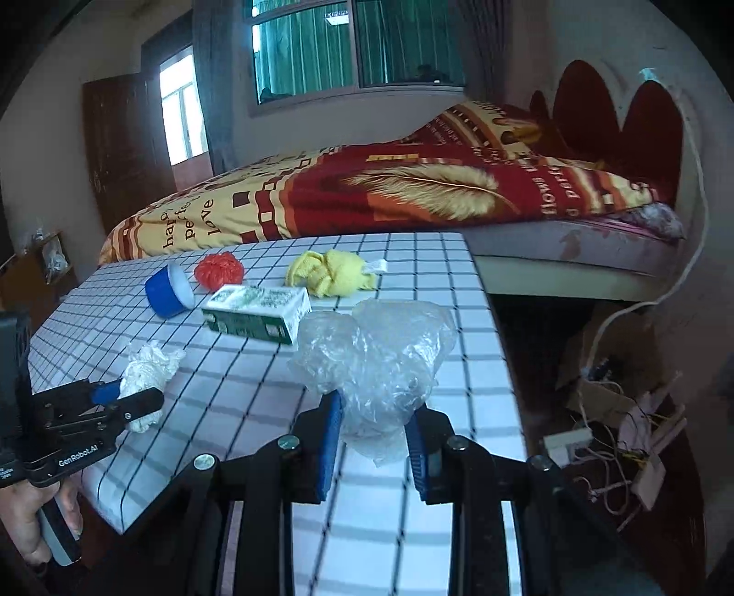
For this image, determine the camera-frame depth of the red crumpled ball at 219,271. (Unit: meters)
Seen from the camera, the red crumpled ball at 219,271 lies at a depth of 0.372 meters.
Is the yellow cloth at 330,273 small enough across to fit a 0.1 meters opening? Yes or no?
Yes
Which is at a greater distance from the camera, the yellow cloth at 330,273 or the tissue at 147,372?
In terms of distance to the camera, between the yellow cloth at 330,273 and the tissue at 147,372 the larger belongs to the yellow cloth.
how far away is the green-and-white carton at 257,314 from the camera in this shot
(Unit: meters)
The distance from the camera to the green-and-white carton at 257,314 is 0.272 meters.
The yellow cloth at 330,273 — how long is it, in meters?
Physically, the yellow cloth at 330,273 is about 0.105 meters in length.
